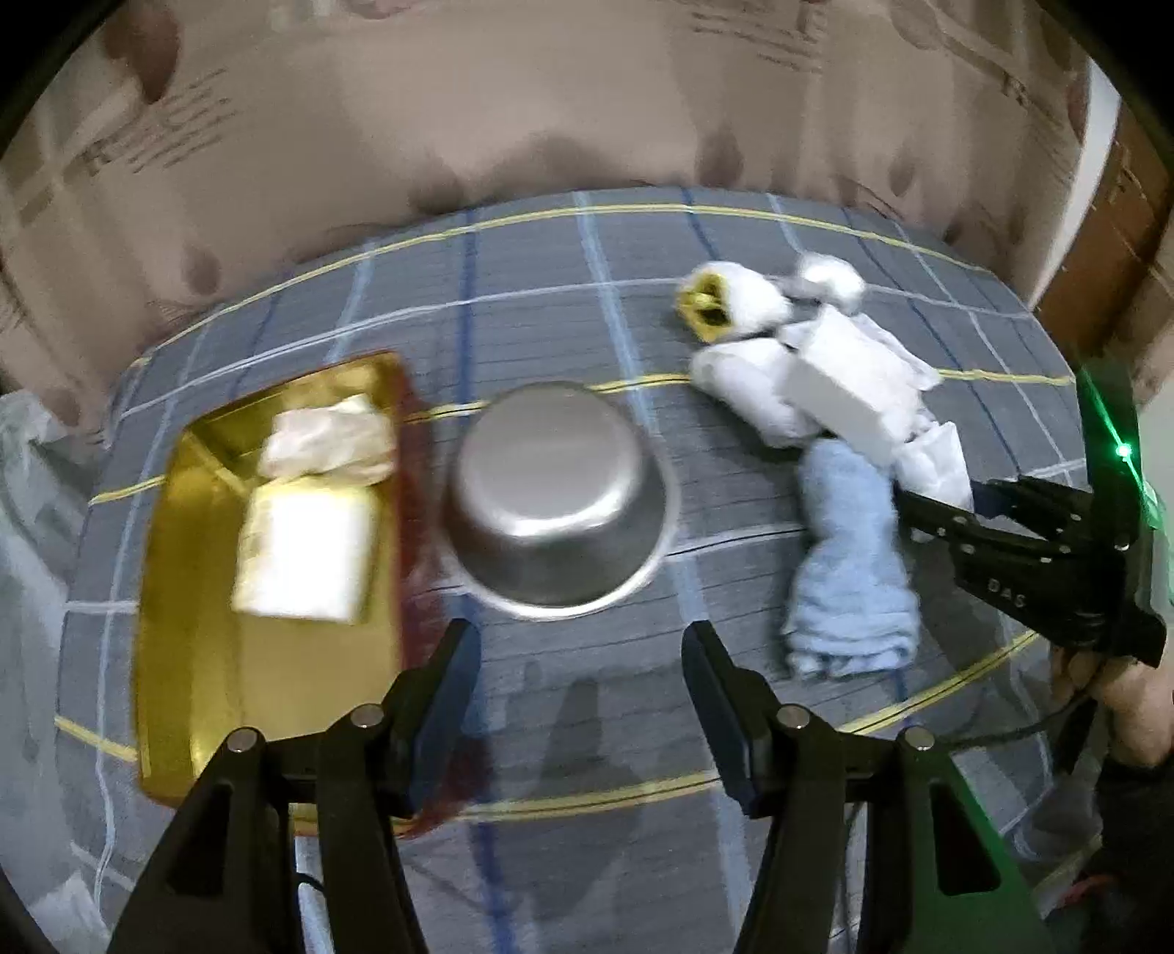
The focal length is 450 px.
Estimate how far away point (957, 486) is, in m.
0.180
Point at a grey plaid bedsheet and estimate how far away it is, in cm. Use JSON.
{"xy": [605, 839], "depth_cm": 15.0}
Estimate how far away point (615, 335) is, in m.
0.287
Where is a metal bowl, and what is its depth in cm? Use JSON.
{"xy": [560, 498], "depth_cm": 18.4}
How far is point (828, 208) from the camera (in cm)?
37.8
